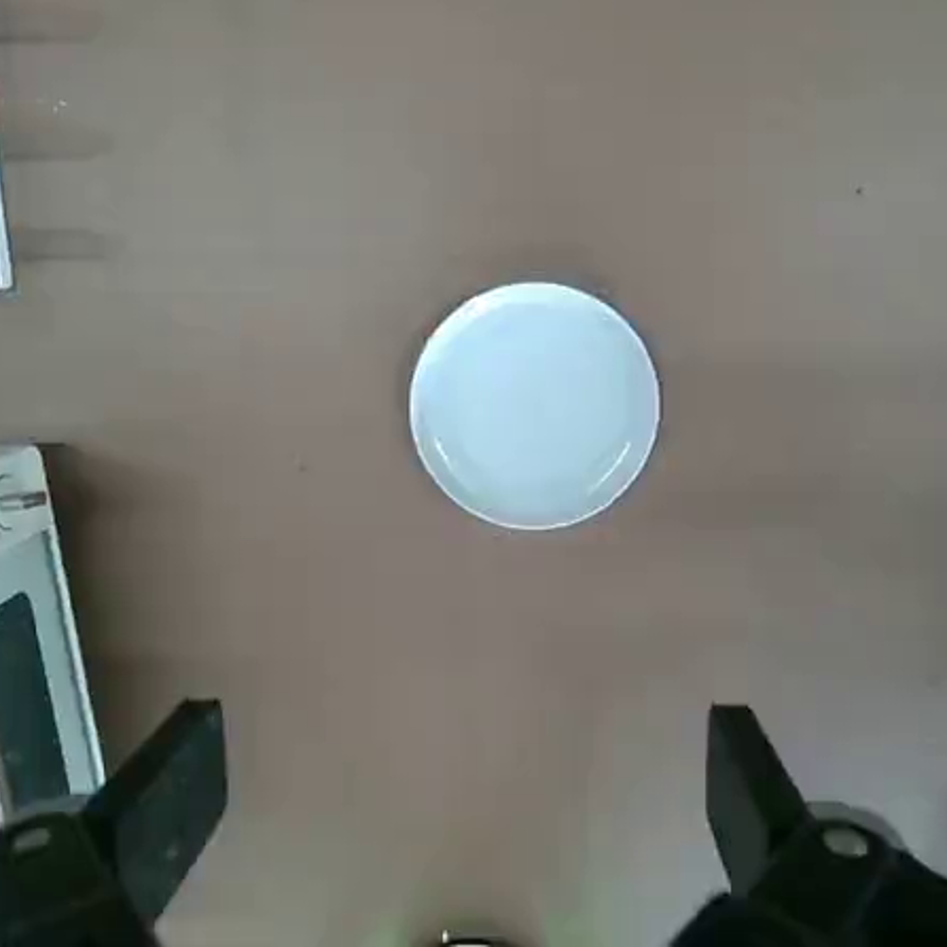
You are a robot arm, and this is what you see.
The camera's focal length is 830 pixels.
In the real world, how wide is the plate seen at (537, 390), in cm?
18.5 cm
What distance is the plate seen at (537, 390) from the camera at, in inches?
24.2 in
